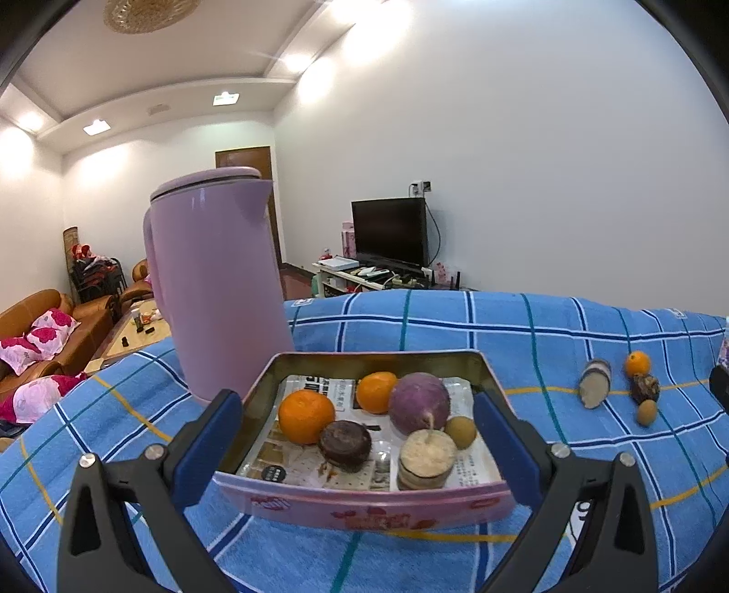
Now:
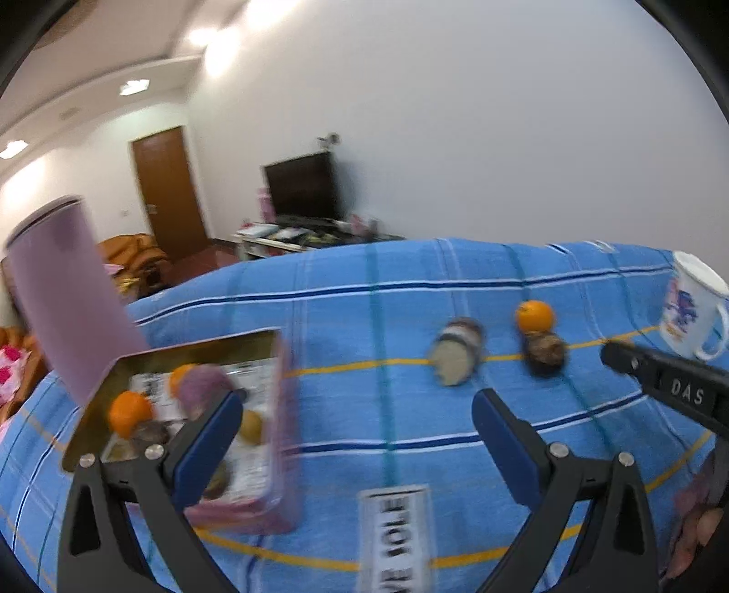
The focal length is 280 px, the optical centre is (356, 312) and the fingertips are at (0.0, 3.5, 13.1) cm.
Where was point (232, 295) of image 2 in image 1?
[402, 317]
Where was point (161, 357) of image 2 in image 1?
[324, 362]
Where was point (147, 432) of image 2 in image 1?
[344, 434]
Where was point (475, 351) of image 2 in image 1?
[610, 382]
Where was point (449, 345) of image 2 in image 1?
[595, 377]
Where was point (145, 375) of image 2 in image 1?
[306, 377]
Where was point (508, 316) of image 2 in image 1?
[620, 362]
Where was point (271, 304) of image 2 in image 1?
[449, 331]
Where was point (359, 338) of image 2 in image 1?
[524, 368]
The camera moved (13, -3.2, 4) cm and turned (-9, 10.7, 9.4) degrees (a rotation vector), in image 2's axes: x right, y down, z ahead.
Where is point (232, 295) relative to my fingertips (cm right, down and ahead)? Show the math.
Same point in image 1: (402, 317)
Lens distortion: too large to triangulate
Depth ≈ 29.1 cm
Right of the camera ≈ -14.0 cm
Down from the camera ≈ -1.9 cm
From the fingertips = (right, down, depth) − fingertips = (-14.0, -1.9, 29.1) − (0.0, 3.5, 13.1) = (-14.0, -5.4, 16.0) cm
If I closed now, would that point be between the fingertips? no
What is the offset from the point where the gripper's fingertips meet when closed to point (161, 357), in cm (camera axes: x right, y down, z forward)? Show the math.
Same point in image 1: (324, 362)
Lens distortion: too large to triangulate
Depth ≈ 22.2 cm
Right of the camera ≈ -19.1 cm
Down from the camera ≈ 4.4 cm
From the fingertips = (right, down, depth) − fingertips = (-19.1, 4.4, 22.2) − (0.0, 3.5, 13.1) = (-19.1, 0.9, 9.1) cm
If I closed now, would that point be between the fingertips? no
